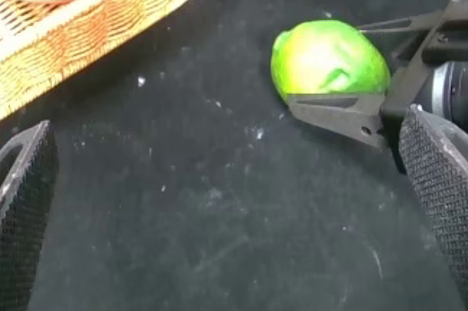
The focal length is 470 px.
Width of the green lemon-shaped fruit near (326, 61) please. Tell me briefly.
Just about 4.8 cm.
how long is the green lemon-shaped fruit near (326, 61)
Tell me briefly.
About 7.0 cm.
